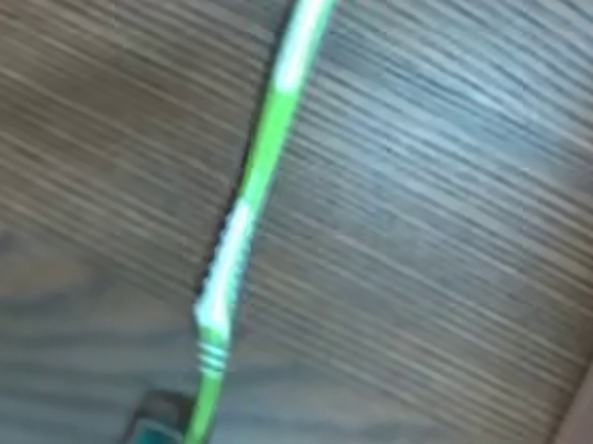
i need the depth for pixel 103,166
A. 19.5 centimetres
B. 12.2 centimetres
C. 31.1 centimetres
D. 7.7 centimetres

A

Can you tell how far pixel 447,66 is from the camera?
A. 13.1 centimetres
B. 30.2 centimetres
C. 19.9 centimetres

C

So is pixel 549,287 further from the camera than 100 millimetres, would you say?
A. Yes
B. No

A

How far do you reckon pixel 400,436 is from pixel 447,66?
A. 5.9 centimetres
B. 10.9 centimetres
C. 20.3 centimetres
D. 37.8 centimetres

B

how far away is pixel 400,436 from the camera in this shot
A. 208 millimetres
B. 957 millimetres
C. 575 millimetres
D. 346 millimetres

A

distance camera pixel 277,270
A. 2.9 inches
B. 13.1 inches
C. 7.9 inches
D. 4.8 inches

C

